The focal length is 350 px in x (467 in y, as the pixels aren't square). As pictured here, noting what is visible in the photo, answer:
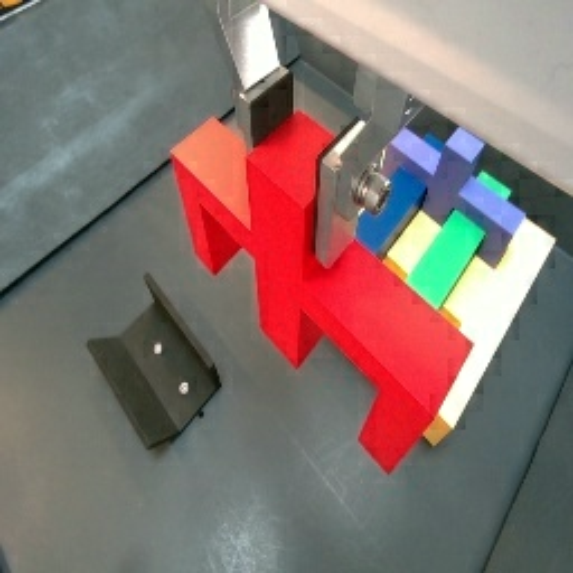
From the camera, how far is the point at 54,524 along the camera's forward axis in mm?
336

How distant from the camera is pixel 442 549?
32.3 centimetres

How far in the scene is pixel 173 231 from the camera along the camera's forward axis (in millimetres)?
482

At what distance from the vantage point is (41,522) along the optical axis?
0.337 m

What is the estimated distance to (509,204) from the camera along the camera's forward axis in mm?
366

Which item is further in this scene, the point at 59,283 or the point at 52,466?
the point at 59,283

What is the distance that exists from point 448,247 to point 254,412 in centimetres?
24.5

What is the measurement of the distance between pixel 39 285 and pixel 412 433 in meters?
0.480

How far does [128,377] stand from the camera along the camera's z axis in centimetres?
37.3

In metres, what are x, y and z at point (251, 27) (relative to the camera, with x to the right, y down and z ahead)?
(-0.010, -0.071, 0.127)

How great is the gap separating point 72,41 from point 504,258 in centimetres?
58.0

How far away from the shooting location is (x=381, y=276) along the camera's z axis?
153 millimetres

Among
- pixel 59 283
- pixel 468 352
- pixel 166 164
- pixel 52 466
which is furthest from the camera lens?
pixel 166 164

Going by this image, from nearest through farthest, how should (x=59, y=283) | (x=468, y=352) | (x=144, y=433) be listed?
(x=468, y=352)
(x=144, y=433)
(x=59, y=283)

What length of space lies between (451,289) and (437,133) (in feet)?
0.788

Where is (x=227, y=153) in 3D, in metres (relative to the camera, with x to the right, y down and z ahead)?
(-0.029, -0.054, 0.191)

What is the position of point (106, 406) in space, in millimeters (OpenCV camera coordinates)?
(-192, 100, 383)

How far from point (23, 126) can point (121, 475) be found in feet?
1.159

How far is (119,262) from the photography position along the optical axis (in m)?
0.462

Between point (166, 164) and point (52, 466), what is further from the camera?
point (166, 164)

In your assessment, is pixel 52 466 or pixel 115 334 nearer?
pixel 52 466

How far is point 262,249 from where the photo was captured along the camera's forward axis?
16.6cm

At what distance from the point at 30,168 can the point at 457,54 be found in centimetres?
53.3
